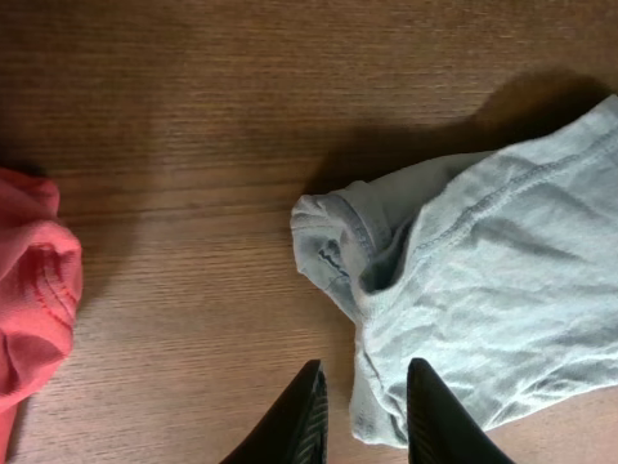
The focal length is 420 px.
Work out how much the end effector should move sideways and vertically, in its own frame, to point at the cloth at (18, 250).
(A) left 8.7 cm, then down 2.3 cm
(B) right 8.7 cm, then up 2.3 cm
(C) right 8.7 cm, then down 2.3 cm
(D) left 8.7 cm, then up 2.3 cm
(D)
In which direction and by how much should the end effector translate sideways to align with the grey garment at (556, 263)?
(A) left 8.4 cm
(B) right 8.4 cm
(B)
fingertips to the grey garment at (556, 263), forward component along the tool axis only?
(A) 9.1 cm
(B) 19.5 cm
(A)
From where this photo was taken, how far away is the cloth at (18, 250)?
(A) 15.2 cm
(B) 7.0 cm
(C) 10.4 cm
(C)
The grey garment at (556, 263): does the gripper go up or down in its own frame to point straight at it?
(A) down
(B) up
(A)
